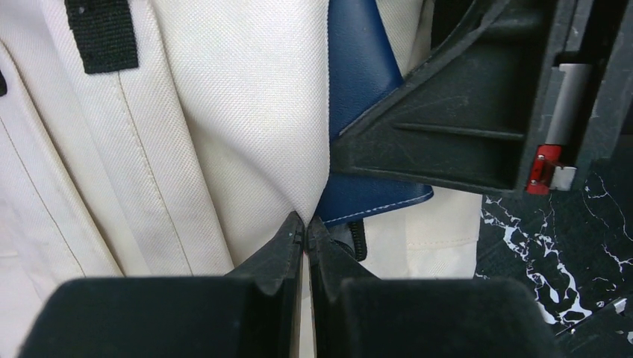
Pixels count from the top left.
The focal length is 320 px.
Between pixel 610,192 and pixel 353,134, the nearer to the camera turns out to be pixel 353,134.
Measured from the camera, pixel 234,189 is 15.4 cm away.
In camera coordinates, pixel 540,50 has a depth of 10.8 cm.
